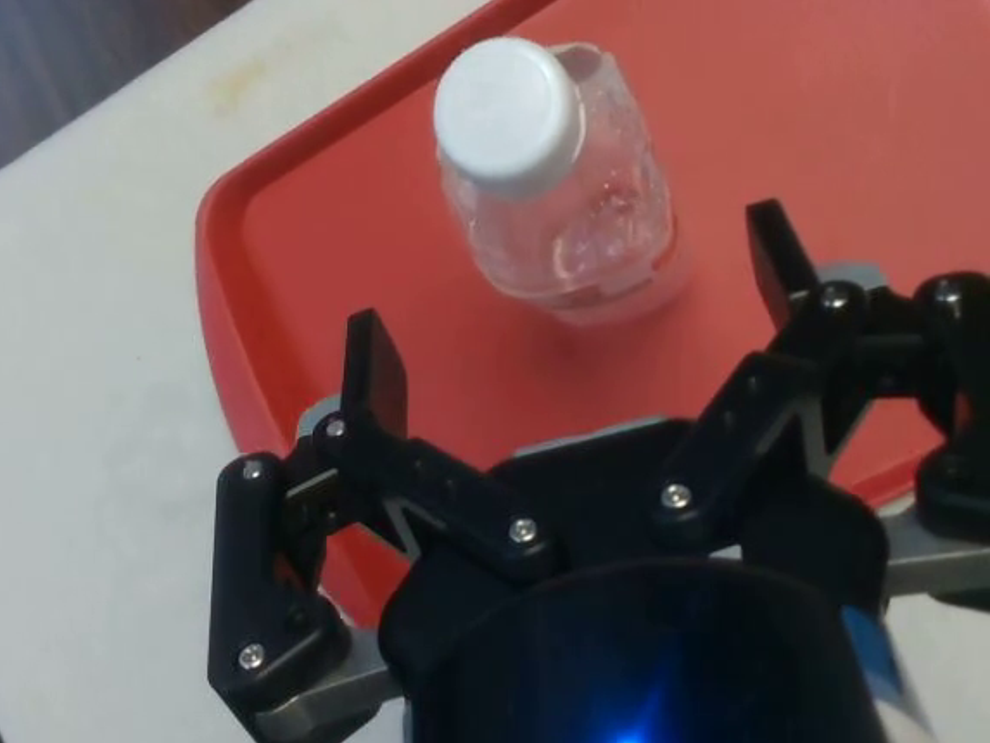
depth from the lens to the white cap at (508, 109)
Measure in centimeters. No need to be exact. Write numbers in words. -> twenty-four centimetres
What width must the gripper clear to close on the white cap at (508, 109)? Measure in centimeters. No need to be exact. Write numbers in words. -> three centimetres
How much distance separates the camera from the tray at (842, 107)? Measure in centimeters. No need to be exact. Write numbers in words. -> forty-three centimetres
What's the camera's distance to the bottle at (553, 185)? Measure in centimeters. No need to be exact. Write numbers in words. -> twenty-five centimetres
